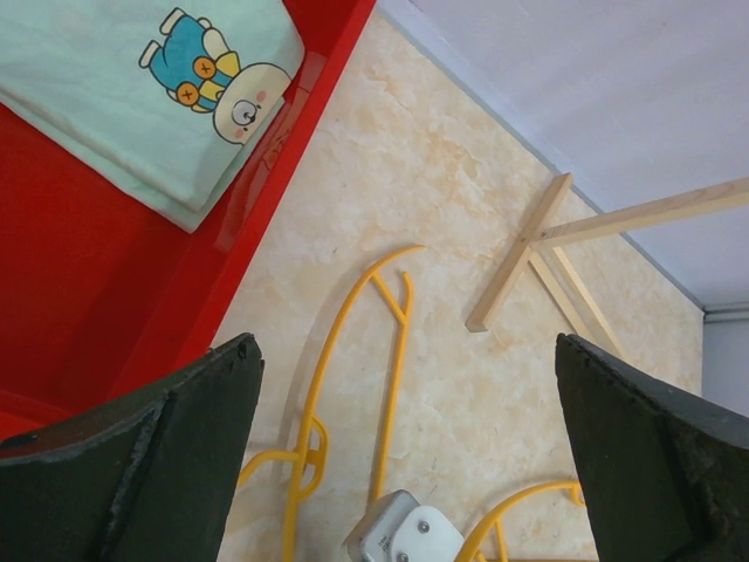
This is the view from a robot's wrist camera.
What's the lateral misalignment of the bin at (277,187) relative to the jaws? left by 8.1 cm
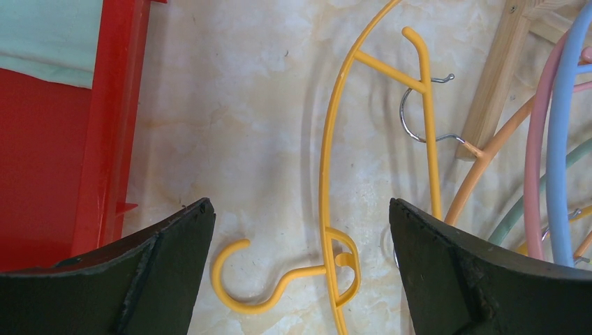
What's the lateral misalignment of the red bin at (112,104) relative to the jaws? left by 9.3 cm
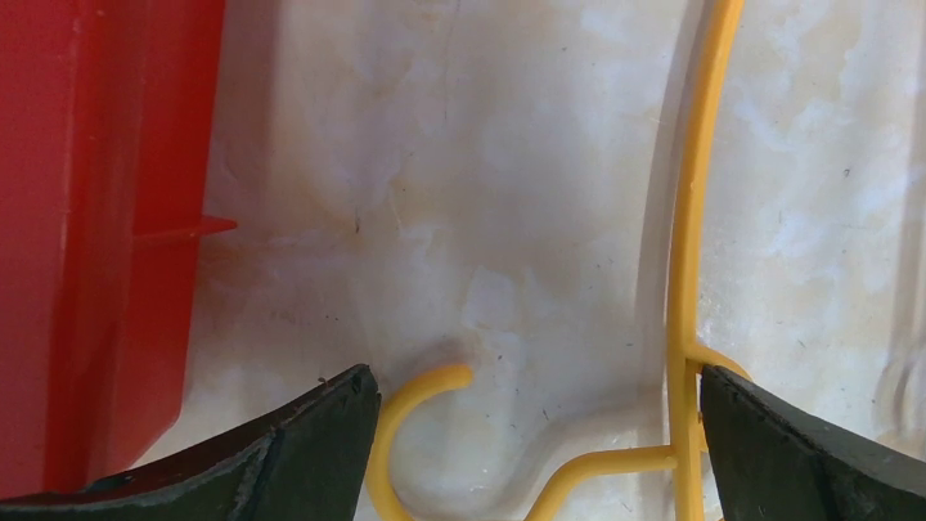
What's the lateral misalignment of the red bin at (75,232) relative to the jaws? left by 5.9 cm
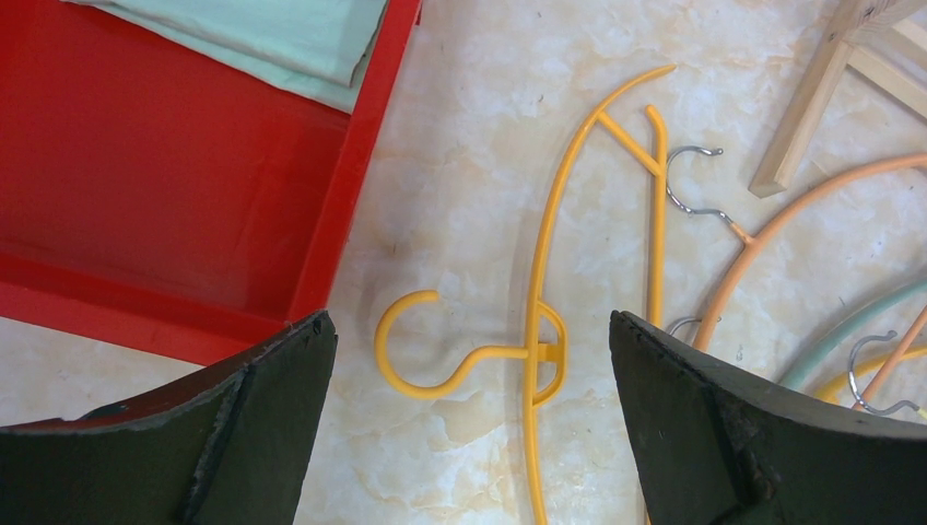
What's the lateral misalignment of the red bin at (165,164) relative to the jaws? left by 17.6 cm
